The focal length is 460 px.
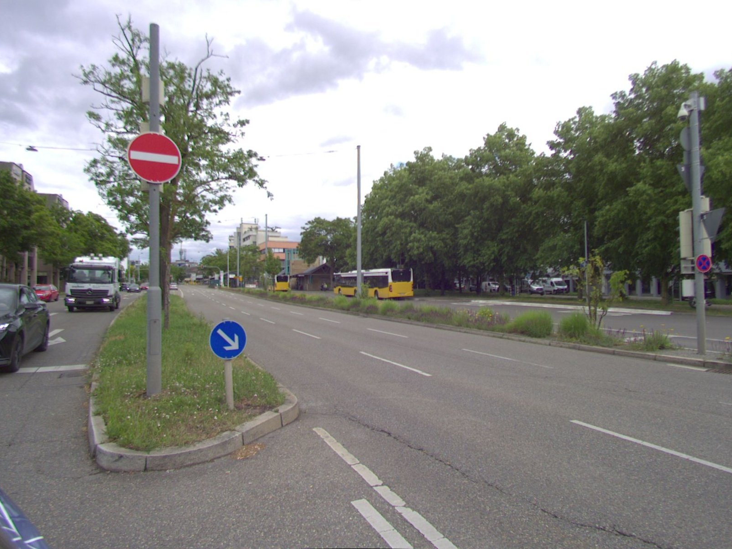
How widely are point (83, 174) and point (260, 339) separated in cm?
1115

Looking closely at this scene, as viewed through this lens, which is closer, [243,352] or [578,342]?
[243,352]

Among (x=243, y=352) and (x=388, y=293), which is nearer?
(x=243, y=352)

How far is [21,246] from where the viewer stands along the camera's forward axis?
46933 millimetres

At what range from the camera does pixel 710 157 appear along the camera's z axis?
2294 centimetres

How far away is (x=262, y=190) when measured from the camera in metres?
12.9

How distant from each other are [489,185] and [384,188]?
17115 millimetres

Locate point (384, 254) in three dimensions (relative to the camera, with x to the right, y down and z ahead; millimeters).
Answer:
(1957, -2119, 49232)

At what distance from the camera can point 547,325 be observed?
47.3 ft

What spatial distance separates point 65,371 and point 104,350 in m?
1.75

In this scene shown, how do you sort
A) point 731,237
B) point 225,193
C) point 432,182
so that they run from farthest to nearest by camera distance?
1. point 432,182
2. point 731,237
3. point 225,193

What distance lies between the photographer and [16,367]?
27.0 feet

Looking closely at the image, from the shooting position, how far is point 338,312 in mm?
30189

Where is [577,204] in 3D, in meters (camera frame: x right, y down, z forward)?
(15.63, -5.01, 33.99)

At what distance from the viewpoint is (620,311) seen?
27523 mm

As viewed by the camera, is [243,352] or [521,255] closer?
[243,352]

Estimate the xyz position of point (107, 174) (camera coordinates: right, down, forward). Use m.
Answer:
(-10.88, -4.12, 19.05)

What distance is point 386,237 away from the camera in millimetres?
48521

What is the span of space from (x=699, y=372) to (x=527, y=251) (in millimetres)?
31959

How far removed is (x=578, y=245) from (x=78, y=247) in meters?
58.1

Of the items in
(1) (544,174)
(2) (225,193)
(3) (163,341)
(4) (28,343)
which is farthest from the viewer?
(1) (544,174)

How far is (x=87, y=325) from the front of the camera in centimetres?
1833

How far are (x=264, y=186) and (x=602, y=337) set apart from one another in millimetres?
10206
